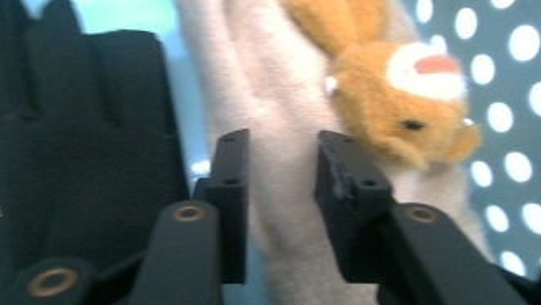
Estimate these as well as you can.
Question: Less than 3 inches from the camera: is that where the black glove at (x=36, y=162) is? Return a boolean.
Answer: False

Question: Which one is closer up, the basket wall at (x=536, y=97) or the spot at (x=316, y=13)?
Answer: basket wall at (x=536, y=97)

Question: Please estimate how far the black glove at (x=36, y=162) lies from the cream glove at (x=275, y=97). Answer in inches. Roughly is fine. Leave out the unit.
Answer: 3

